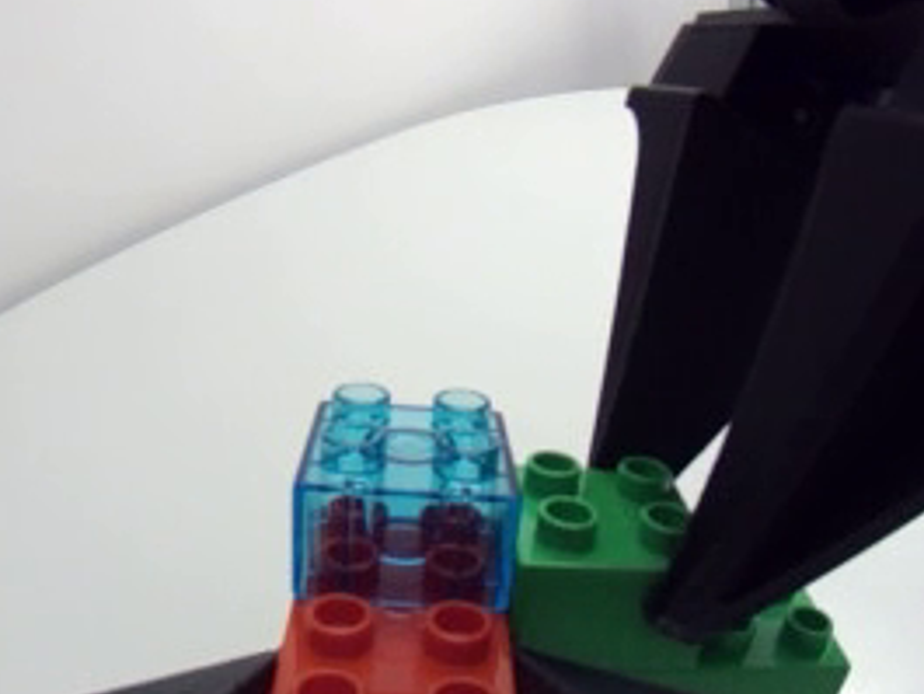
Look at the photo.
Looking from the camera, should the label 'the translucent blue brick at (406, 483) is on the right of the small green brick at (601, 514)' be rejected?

yes

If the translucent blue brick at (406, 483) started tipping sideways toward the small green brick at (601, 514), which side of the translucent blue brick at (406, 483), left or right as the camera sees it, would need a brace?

right

